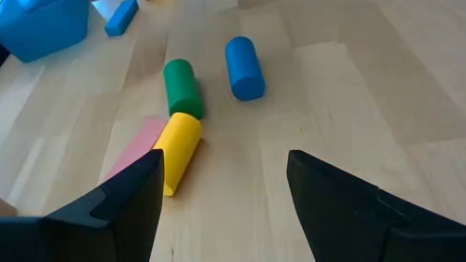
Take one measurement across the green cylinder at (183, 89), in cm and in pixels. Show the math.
Actual size ≈ 3.2 cm
Endpoints: (165, 93), (199, 87)
Apparent size = √((199 − 165)² + (93 − 87)²) = 35 px
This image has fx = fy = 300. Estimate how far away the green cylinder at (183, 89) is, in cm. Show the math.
Distance from the camera = focal length × actual size ÷ apparent size = 300 × 3.2 ÷ 35 = 27.4 cm
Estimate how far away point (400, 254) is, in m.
0.055
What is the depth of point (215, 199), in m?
0.221
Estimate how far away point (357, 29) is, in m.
0.299
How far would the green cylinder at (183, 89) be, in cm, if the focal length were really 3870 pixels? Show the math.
Distance from the camera = focal length × actual size ÷ apparent size = 3870 × 3.2 ÷ 35 = 353.8 cm
